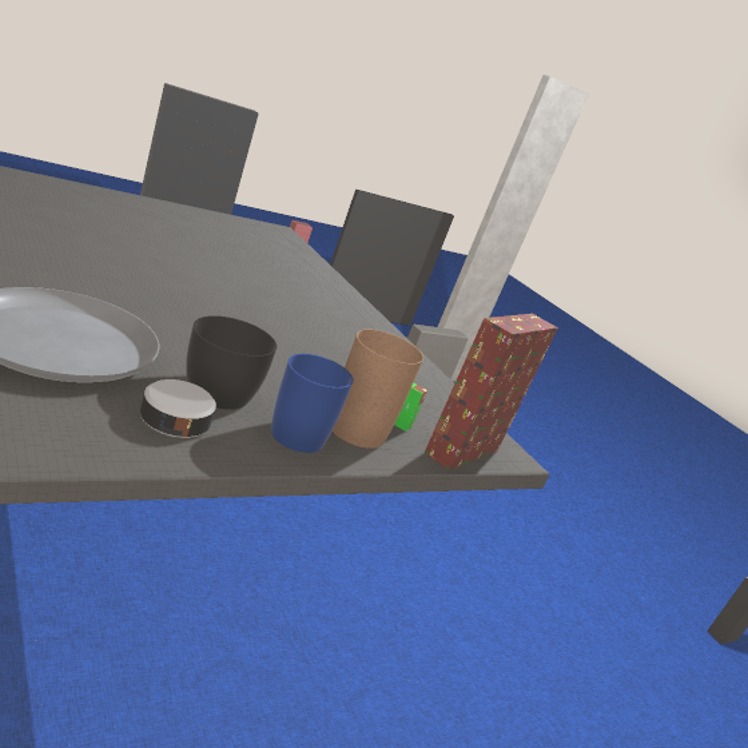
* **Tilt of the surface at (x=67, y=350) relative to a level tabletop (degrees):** 0
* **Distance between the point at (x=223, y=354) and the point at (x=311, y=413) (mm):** 132
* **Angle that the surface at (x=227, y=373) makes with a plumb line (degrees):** 4
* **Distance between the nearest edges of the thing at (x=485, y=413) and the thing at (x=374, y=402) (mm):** 54
